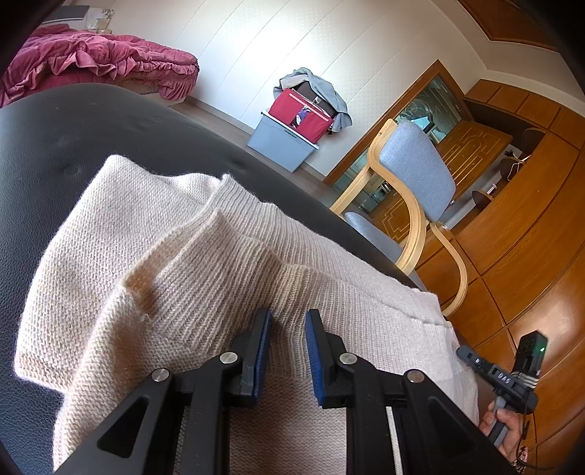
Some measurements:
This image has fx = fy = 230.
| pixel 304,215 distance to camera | 11 inches. |
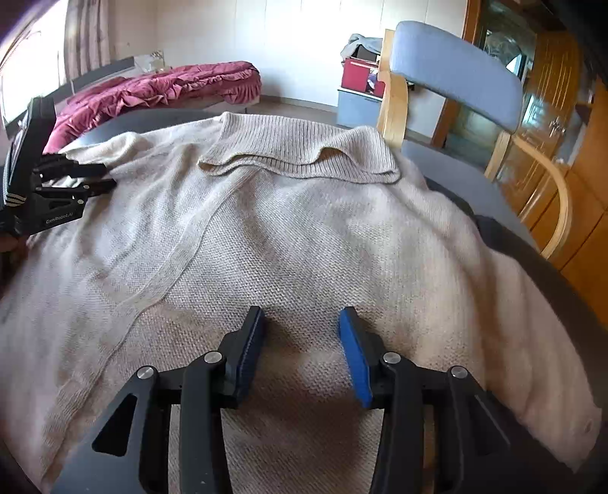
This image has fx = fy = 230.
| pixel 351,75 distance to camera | 56 inches. |
